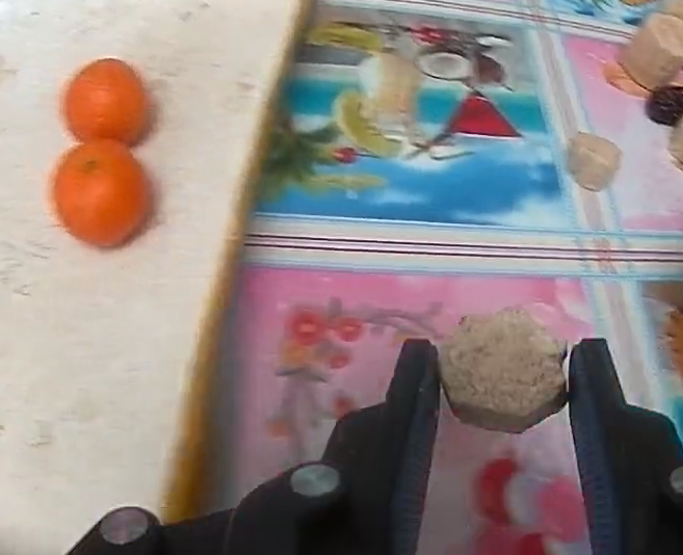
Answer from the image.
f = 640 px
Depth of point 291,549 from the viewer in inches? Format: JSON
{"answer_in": 2.9}

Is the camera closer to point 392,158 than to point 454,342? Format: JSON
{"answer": false}

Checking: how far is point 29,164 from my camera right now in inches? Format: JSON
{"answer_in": 8.9}

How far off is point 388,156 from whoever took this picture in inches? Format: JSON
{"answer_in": 9.7}

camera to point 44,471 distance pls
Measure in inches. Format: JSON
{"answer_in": 6.7}

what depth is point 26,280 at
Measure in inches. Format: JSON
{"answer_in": 8.0}

